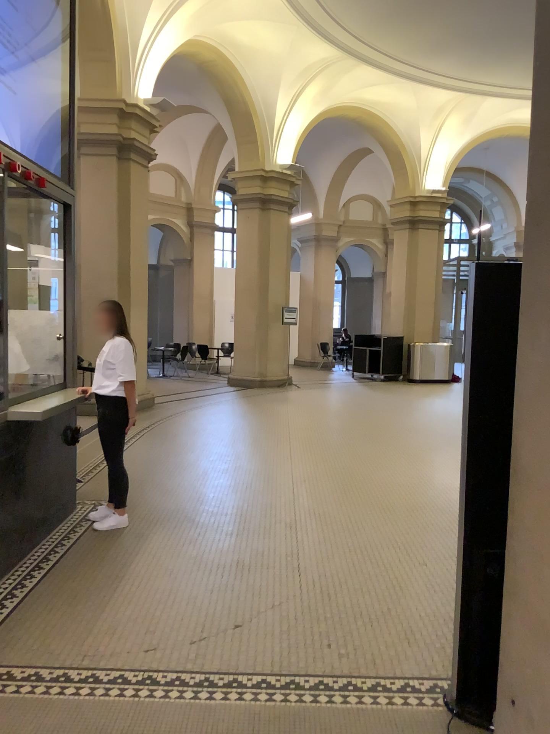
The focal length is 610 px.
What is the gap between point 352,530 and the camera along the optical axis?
4496 mm

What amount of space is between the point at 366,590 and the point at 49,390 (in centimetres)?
268

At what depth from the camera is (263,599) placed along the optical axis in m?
3.44

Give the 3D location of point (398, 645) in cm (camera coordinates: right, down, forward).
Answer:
(60, 137, 299)

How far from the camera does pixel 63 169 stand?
4.48 meters

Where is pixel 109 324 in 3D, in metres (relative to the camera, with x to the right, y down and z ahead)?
(-1.20, -0.29, 4.36)

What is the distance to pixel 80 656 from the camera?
2797mm

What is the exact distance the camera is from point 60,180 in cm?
443

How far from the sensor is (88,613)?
3.20 m

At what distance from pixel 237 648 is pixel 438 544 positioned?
6.25 feet

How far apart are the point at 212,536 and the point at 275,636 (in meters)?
1.37

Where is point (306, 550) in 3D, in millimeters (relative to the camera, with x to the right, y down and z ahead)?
(205, 1254, 4125)

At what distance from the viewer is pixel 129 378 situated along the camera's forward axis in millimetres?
4379

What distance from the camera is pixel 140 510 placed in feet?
15.7

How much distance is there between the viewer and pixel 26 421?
3.78m

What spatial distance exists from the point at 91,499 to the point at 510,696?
12.3 ft

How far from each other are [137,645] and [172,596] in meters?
0.52

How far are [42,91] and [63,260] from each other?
1.18 m
